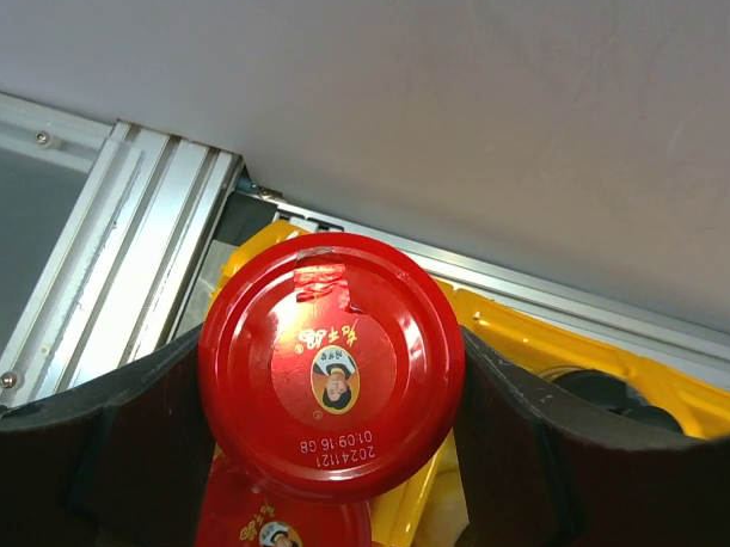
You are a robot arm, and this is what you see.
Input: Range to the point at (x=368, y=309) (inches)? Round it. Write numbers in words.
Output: Four inches
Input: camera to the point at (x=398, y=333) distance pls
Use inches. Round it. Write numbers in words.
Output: Four inches
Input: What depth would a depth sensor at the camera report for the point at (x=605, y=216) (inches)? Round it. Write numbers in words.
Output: Ten inches
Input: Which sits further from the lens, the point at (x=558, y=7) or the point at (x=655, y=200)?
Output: The point at (x=655, y=200)
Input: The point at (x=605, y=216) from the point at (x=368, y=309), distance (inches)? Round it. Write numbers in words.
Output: Eight inches
